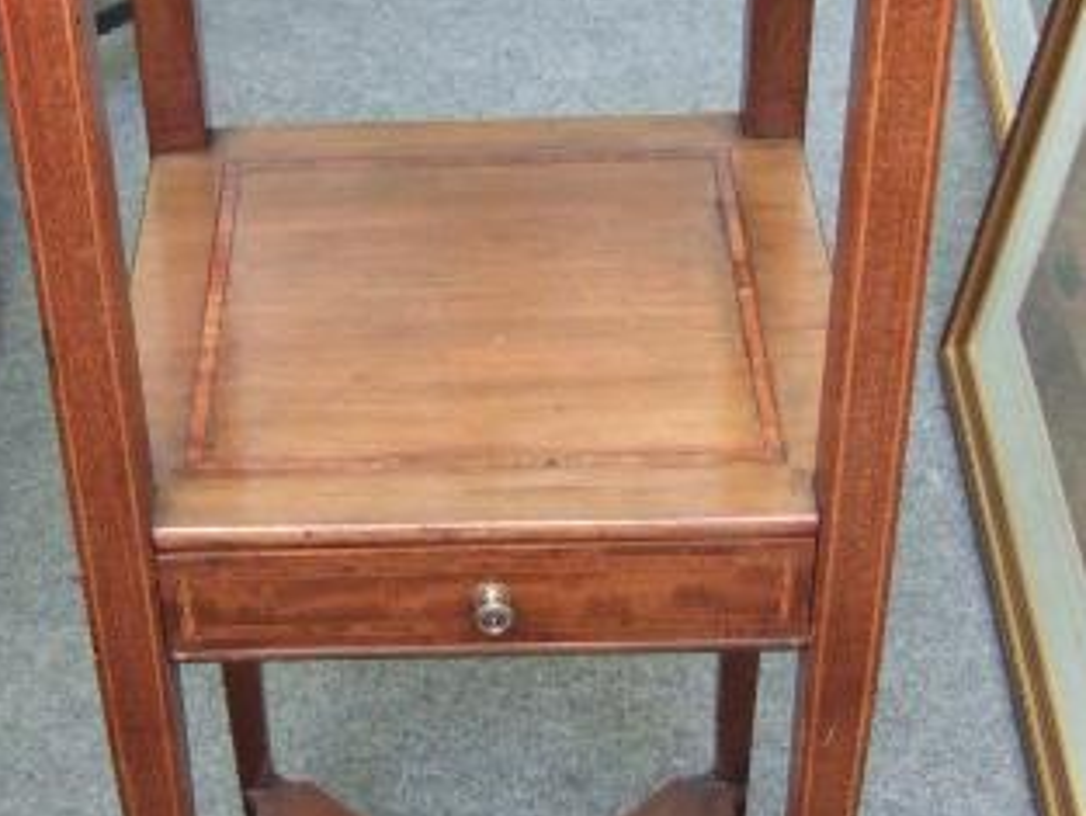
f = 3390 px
- What's the depth to the lower shelf at x=484, y=383? Measure in centimetres.
- 137 cm
- Width across the lower shelf at x=484, y=383, please. Measure in centimetres.
- 27 cm
- I need the length of the small drawer at x=487, y=595. Measure in centimetres.
- 25 cm
- distance camera the tapered leg at x=862, y=411
Measure in centimetres.
- 126 cm
